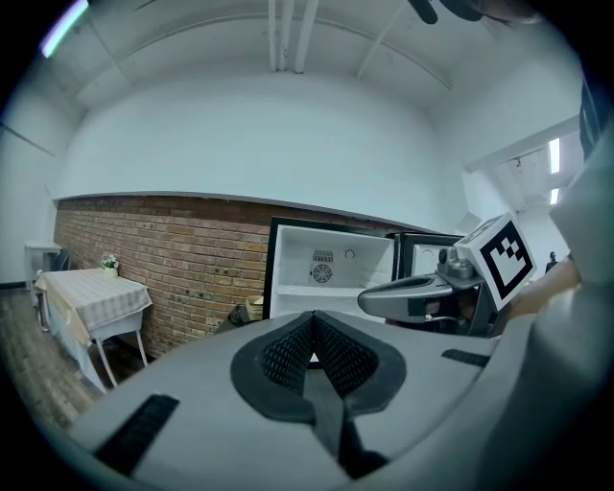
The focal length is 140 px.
Prompt: How far is the point at (x=315, y=272) from me, looking through this camera?
Response: 0.613 m

Prompt: How far is the point at (x=284, y=129) from me, looking through this camera?
Response: 0.830 m

Prompt: How far is the point at (x=265, y=260) from me, looking through this camera?
Response: 0.907 m

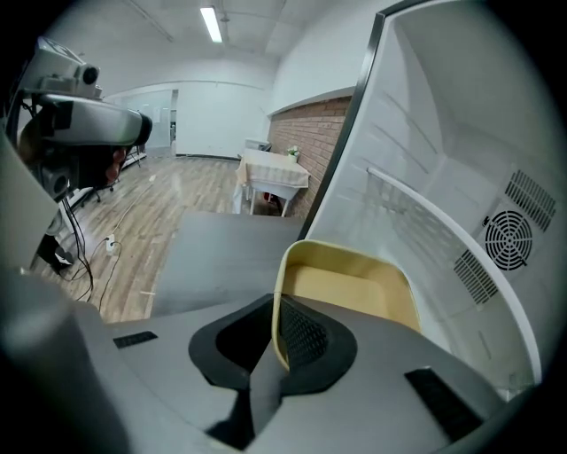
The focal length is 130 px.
Prompt: How far is the point at (x=242, y=136) from me, looking through this camera?
Response: 3.085 m

Prompt: How far is the point at (x=304, y=195) from me, looking through this camera?
Response: 1.304 m

Prompt: How far is the point at (x=314, y=287) from me, looking through this camera?
Response: 0.139 m

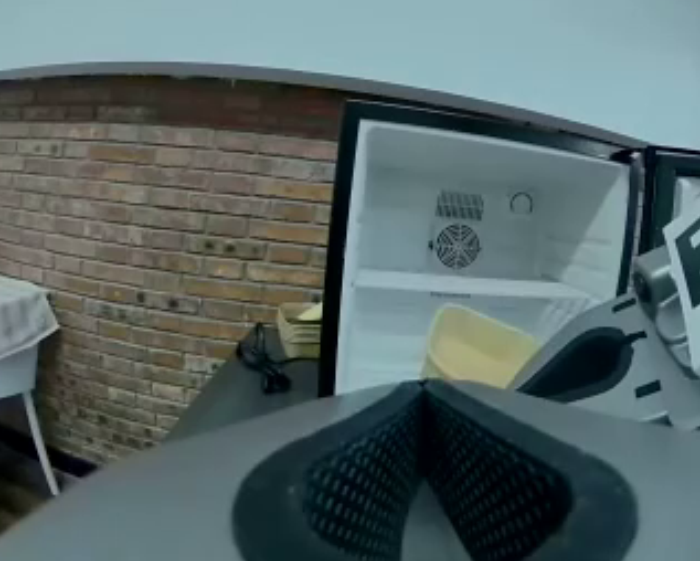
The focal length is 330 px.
Prompt: How far is the point at (x=535, y=118) from me, looking through this camera?
Response: 0.759 m

Prompt: How far is the point at (x=144, y=45) from me, looking through this camera?
Response: 0.702 m

Prompt: How far is the point at (x=378, y=321) from me, looking through this camera?
Response: 0.625 m

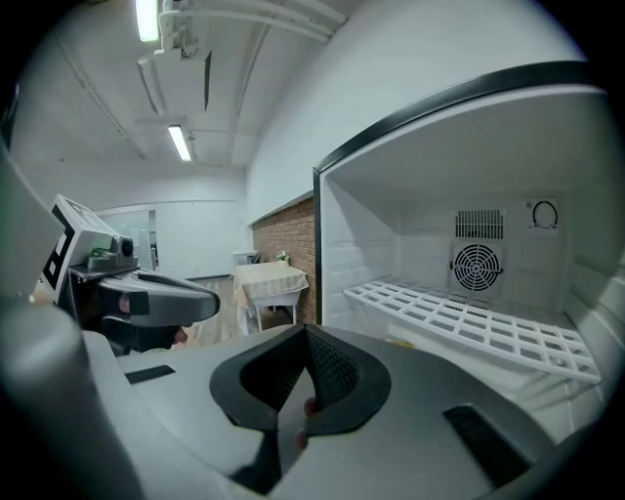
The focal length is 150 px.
Prompt: How far is the point at (x=352, y=265) from me, looking through this camera?
Response: 0.259 m

Prompt: How far is the point at (x=292, y=155) from me, looking through this camera?
Response: 1.204 m

Prompt: How far is the point at (x=278, y=229) from me, looking through this camera?
Response: 1.987 m

